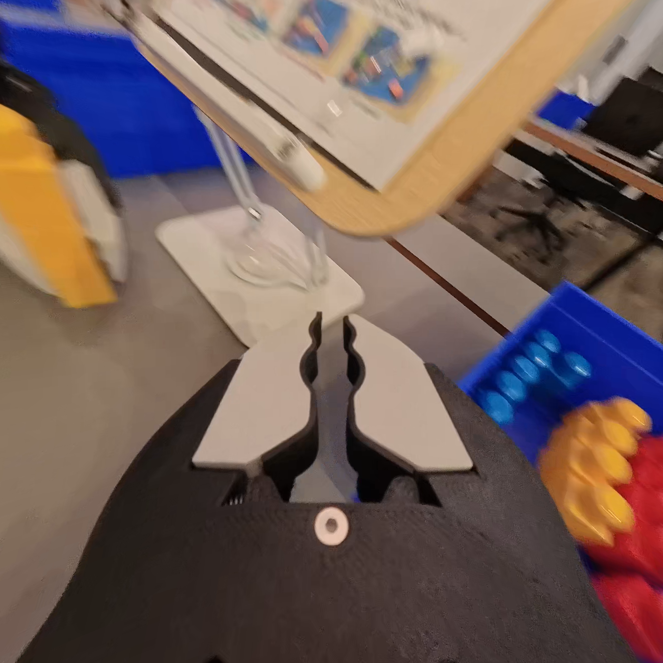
Input: How far from the camera would you say the tilted picture board located at x=323, y=89 is, in mm? Number only.
Output: 168
Input: I want to know how far the yellow block located at x=595, y=463 is from the camera. In mm, please. Number only.
Output: 222
Input: The red block located at x=639, y=538 vs the blue bin located at x=610, y=323: is the first one nearer the camera?
Output: Yes
Input: How far into the scene is the surface at x=108, y=107, counting from the camera, in mm? Number only.
Output: 320
Input: Is the distance from the camera to the surface at x=128, y=478 smaller than the distance from the camera to the surface at x=517, y=183?
Output: Yes
Input: depth of the surface at x=126, y=197
In mm, please. Number only.
Output: 364
Input: 5000 mm — is the surface at x=650, y=314 closer than that to the camera?
Output: Yes
Input: between the surface at x=109, y=604 and the surface at x=659, y=211 which is further from camera
Output: surface at x=659, y=211
